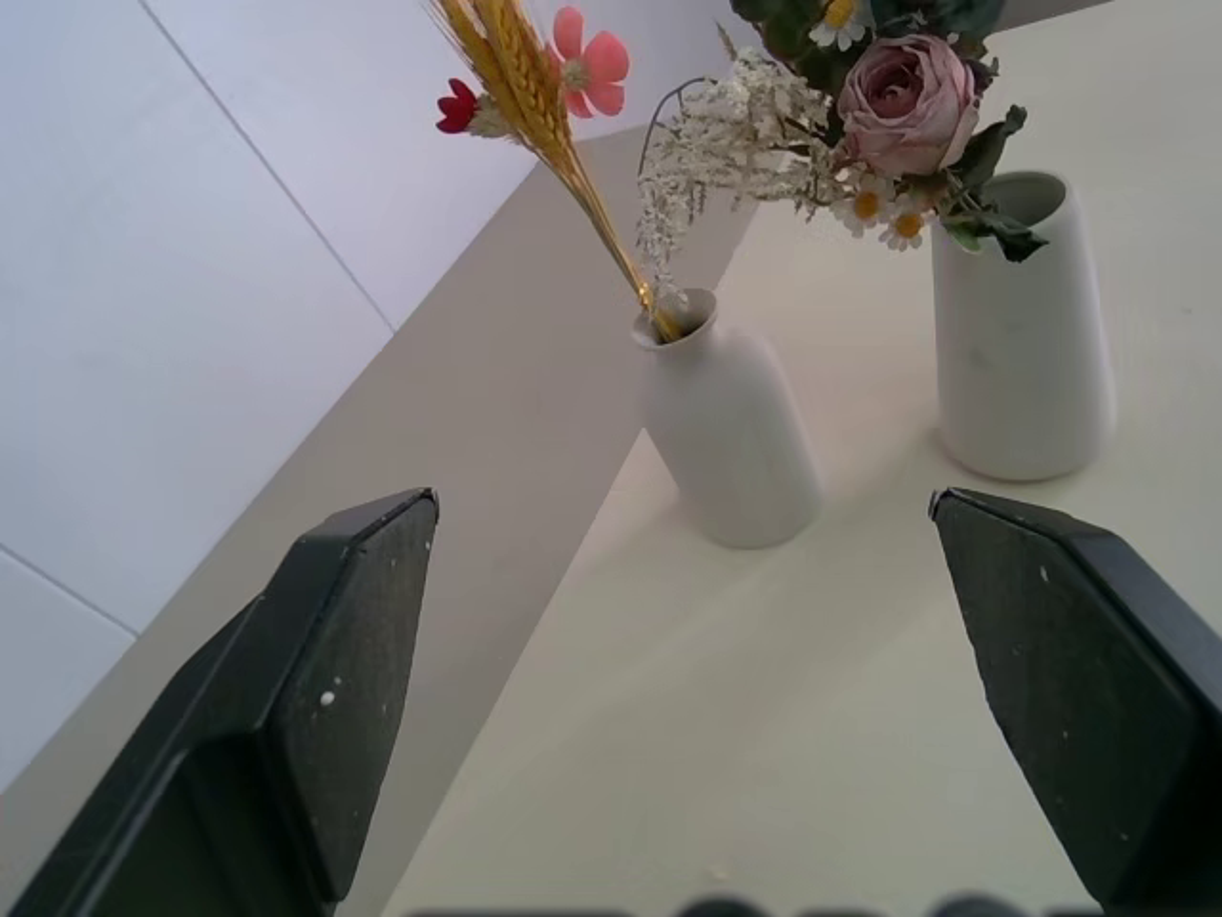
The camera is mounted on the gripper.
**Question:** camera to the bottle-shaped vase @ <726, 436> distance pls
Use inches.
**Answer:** 14.8 inches

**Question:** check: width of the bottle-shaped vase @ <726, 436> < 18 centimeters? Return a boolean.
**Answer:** true

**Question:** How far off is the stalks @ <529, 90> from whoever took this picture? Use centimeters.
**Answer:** 31.3 centimeters

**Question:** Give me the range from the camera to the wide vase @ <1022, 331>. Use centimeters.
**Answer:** 31.9 centimeters

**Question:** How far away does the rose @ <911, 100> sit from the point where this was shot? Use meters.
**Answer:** 0.222 meters

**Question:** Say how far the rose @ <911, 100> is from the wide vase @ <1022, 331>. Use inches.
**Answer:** 5.5 inches

